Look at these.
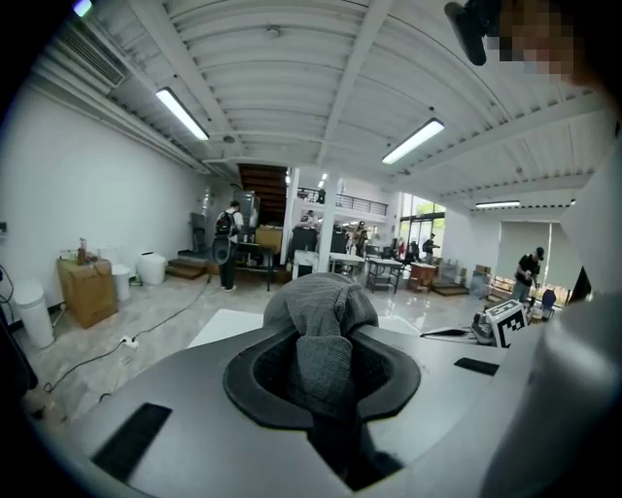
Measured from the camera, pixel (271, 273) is 310 cm away.
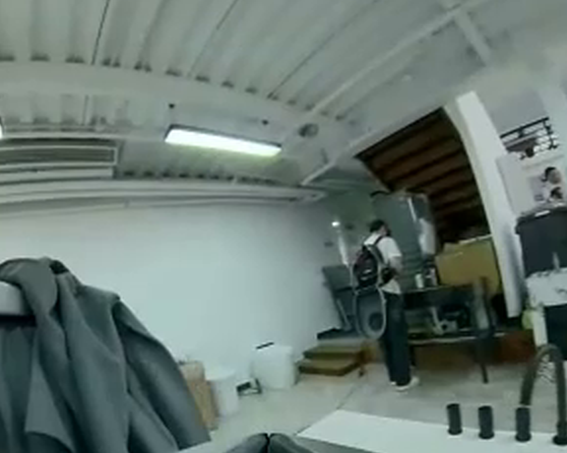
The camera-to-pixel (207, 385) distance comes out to 239 cm.
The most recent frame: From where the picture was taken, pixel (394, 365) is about 244 cm away.
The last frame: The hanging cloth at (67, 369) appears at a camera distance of 17 cm.
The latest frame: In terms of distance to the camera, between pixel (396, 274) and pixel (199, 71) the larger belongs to pixel (396, 274).
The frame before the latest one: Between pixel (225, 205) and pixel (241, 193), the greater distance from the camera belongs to pixel (225, 205).
